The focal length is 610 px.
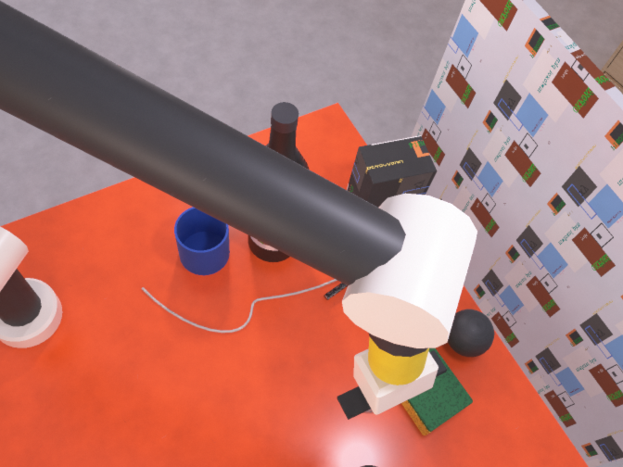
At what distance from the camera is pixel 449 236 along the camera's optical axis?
36.8 centimetres

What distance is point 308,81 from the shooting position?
2.250 metres

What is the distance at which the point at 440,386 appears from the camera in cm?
81.2

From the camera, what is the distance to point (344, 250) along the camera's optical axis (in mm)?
355

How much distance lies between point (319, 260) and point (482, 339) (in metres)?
0.530

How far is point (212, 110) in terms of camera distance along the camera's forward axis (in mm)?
2142

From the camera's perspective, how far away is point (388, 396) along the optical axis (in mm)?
486

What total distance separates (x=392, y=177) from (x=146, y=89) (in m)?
0.530

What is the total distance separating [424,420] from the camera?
789 millimetres

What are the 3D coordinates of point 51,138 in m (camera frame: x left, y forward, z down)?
(0.854, 2.023, -0.312)

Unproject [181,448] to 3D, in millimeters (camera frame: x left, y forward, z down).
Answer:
(165, 779, 272)

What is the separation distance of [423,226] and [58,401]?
61.8 cm

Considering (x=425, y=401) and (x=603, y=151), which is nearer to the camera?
(x=425, y=401)

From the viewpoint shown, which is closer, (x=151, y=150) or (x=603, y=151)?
(x=151, y=150)

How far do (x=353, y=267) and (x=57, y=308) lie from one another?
1.935 ft

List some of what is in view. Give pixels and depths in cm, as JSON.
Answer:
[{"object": "ball", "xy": [471, 333], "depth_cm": 82.3}, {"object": "mug", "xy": [201, 237], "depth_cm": 91.6}, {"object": "box", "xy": [391, 170], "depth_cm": 83.1}]

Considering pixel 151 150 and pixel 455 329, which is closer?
pixel 151 150

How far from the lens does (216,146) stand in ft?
1.105
